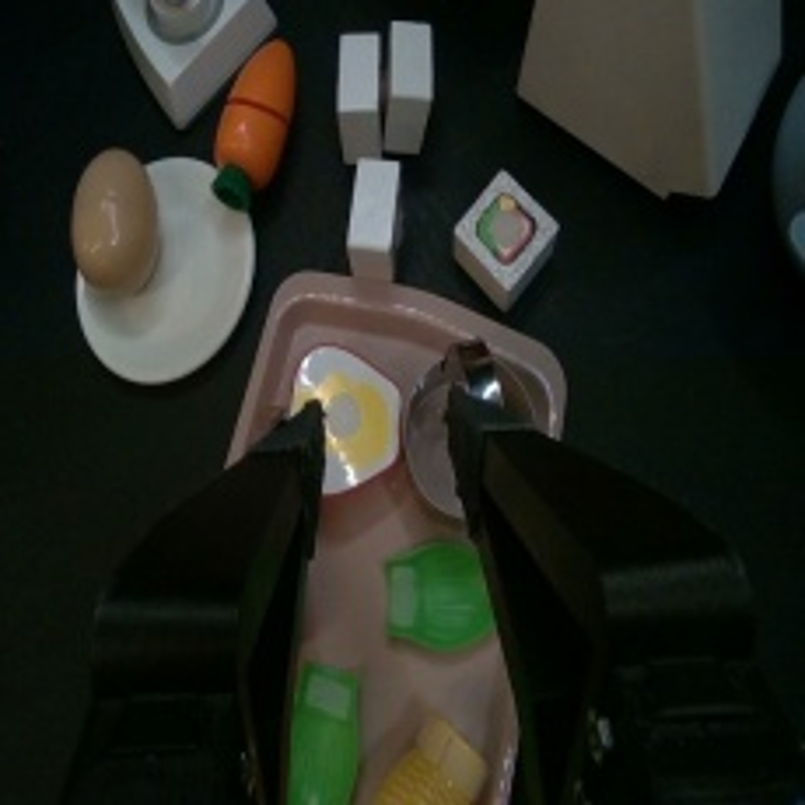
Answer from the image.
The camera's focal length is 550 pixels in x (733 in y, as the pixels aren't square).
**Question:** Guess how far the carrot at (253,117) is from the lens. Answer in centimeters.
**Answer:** ~26.0 centimeters

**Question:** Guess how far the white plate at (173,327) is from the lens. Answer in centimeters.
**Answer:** ~26.9 centimeters

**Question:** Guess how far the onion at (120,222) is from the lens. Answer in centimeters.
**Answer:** ~24.4 centimeters

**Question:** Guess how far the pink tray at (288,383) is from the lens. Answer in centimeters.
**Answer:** ~26.2 centimeters

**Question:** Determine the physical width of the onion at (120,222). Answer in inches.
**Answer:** ~1.4 inches

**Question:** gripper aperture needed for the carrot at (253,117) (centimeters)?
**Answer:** ~3.1 centimeters

